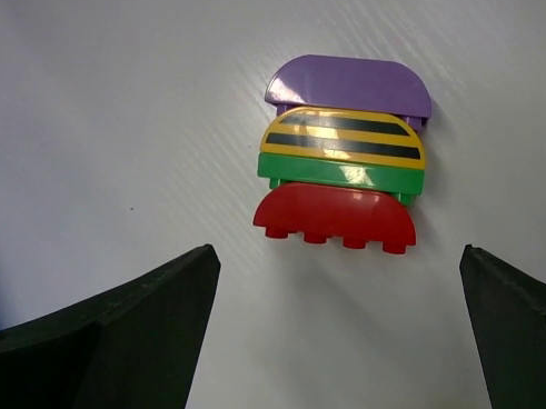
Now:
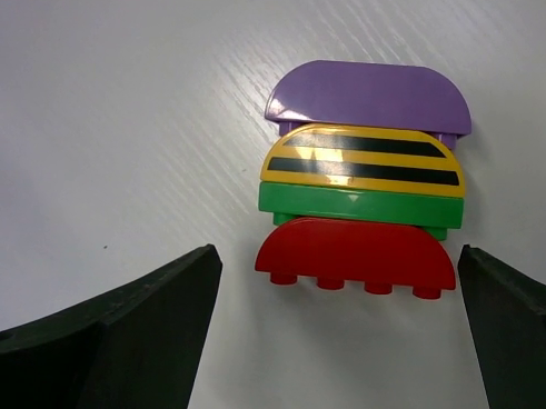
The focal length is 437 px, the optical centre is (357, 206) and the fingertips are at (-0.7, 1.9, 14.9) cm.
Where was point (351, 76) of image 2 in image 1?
[336, 67]
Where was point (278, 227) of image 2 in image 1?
[273, 190]
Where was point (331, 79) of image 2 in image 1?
[320, 69]
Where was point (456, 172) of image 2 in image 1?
[418, 148]
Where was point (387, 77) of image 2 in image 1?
[365, 69]
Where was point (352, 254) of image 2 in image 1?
[332, 213]
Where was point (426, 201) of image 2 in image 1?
[393, 172]
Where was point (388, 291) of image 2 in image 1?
[363, 246]
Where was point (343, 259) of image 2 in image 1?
[325, 218]
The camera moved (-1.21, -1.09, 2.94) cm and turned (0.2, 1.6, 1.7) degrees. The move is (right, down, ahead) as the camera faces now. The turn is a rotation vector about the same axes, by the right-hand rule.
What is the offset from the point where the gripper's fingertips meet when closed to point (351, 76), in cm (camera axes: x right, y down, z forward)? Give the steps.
In image 1: (336, 67)
Lens distortion: small
Without the rotation = (336, 67) rotated by (-0.2, -1.6, -1.7) degrees = (320, 69)
Shift in x = 320 - 351 = -31 px
Pixels from centre = 320 - 357 = -37 px
Depth = (focal length * move right - pixels from centre * move ahead) / shift = (437 * (-1.21) - (-37) * 2.94) / (-31) = (-528.77 - (-108.78)) / (-31) = -419.99 / (-31) = 13.5 cm
Right of the camera = (x - centre x) * depth / focal length = (351 - 357) * 13.5 / 437 = -0.2 cm
Down from the camera = (y - centre y) * depth / focal length = (76 - 206) * 13.5 / 437 = -4.0 cm
Offset = (right, down, depth) - fingertips = (-0.2, -4.0, 13.5) - (-0.7, 1.9, 14.9) = (0.5, -5.9, -1.4) cm
Between the fingers? no
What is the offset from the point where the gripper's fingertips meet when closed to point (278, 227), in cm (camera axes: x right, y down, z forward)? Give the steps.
In image 1: (273, 190)
Lens distortion: small
Without the rotation = (273, 190) rotated by (-0.2, -1.6, -1.7) degrees = (260, 194)
Shift in y = 194 - 227 = -33 px
Pixels from centre = 194 - 206 = -12 px
Depth = (focal length * move down - pixels from centre * move ahead) / shift = (437 * (-1.09) - (-12) * 2.94) / (-33) = (-476.33 - (-35.28)) / (-33) = -441.05 / (-33) = 13.4 cm
Right of the camera = (x - centre x) * depth / focal length = (278 - 357) * 13.4 / 437 = -2.4 cm
Down from the camera = (y - centre y) * depth / focal length = (227 - 206) * 13.4 / 437 = 0.6 cm
Offset = (right, down, depth) - fingertips = (-2.4, 0.6, 13.4) - (-0.7, 1.9, 14.9) = (-1.7, -1.3, -1.5) cm
Between the fingers? no
